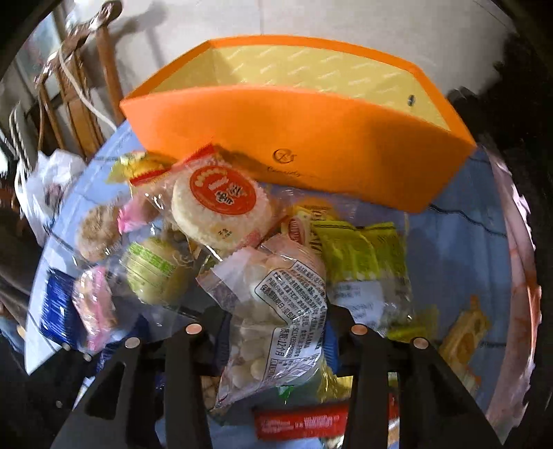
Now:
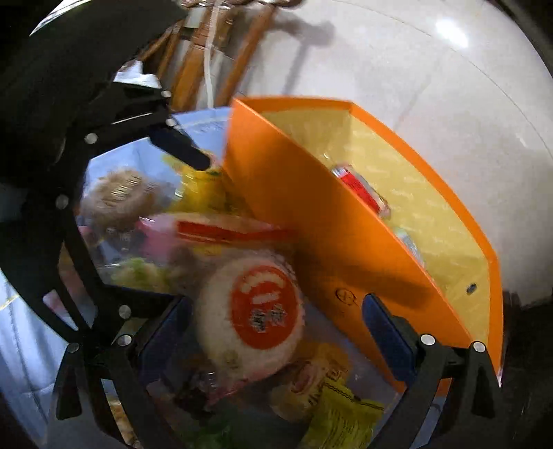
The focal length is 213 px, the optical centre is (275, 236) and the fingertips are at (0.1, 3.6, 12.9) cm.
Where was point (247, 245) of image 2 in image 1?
[186, 167]
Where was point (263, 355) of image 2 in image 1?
[246, 218]
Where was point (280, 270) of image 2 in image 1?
[217, 165]
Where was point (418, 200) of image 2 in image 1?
[313, 66]
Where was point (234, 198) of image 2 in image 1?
[168, 162]
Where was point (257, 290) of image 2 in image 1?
[208, 181]
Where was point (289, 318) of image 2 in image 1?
[246, 188]
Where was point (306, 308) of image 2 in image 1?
[263, 185]
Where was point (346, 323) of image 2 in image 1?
[307, 180]
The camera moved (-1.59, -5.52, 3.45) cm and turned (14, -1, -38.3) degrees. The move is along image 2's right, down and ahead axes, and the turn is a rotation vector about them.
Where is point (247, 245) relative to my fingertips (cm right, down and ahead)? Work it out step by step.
In image 1: (186, 167)
Lens distortion: too large to triangulate
Depth ≈ 13.1 cm
Right of the camera = (x - centre x) * depth / focal length = (247 - 275) * 13.1 / 213 = -1.7 cm
Down from the camera = (y - centre y) * depth / focal length = (245 - 236) * 13.1 / 213 = 0.6 cm
From the fingertips = (right, down, depth) - fingertips = (-1.7, 0.6, 13.1) - (0.1, 3.6, 12.9) = (-1.8, -3.0, 0.2) cm
Between the fingers? no
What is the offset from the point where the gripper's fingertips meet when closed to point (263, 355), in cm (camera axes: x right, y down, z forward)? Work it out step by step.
In image 1: (246, 218)
Lens distortion: too large to triangulate
Depth ≈ 11.0 cm
Right of the camera ≈ -0.7 cm
Down from the camera ≈ 6.9 cm
From the fingertips = (right, down, depth) - fingertips = (-0.7, 6.9, 11.0) - (0.1, 3.6, 12.9) = (-0.8, 3.3, -1.9) cm
Between the fingers? no
